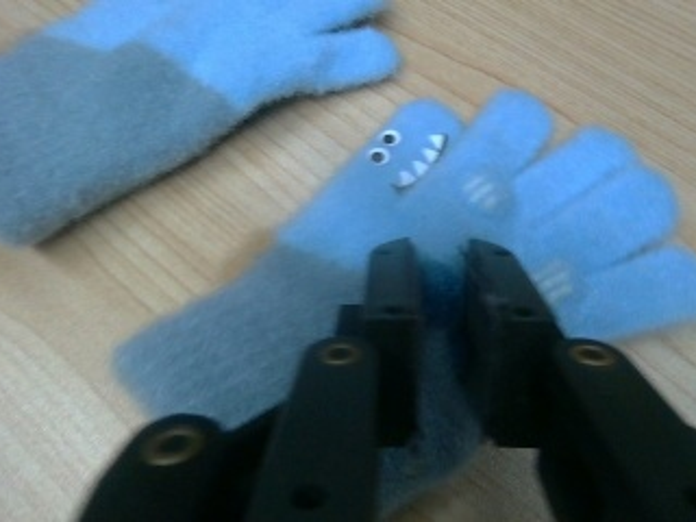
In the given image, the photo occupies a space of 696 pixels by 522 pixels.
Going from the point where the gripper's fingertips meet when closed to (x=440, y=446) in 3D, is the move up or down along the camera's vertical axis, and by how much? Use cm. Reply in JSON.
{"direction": "down", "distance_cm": 2.6}

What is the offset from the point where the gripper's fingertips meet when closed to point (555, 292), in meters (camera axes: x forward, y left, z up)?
(-0.016, -0.024, 0.000)

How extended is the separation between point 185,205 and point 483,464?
0.096 metres

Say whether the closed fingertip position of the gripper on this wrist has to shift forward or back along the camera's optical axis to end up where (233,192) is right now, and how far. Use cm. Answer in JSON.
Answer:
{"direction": "forward", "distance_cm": 1.8}

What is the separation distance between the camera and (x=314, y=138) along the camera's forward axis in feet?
0.445

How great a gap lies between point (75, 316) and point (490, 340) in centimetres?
9.7

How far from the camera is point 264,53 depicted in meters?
0.130

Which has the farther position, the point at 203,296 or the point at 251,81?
the point at 251,81

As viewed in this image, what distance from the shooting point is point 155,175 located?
127mm

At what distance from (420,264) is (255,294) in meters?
0.034

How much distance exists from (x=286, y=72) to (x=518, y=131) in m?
0.064

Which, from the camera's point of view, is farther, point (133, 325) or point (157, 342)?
point (133, 325)

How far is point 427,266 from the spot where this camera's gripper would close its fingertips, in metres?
0.015

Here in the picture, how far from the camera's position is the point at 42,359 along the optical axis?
0.113 metres

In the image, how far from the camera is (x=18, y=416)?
108mm

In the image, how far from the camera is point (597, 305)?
0.306 feet

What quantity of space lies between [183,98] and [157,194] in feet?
0.085

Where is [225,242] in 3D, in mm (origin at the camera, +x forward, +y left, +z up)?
(123, 31, 5)

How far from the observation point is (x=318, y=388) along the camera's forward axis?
0.063 m

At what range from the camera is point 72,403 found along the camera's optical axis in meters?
0.109

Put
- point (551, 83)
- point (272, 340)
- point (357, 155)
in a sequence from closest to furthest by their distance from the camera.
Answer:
point (272, 340), point (357, 155), point (551, 83)

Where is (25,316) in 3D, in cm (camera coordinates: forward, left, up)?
(11.8, 7.5, -1.3)

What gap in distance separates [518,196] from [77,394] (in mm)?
108

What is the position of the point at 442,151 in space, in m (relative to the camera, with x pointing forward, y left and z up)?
(0.114, -0.023, 0.027)

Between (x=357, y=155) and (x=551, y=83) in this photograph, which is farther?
(x=551, y=83)

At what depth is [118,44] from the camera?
135 mm

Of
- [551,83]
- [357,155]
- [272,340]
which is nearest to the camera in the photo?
[272,340]
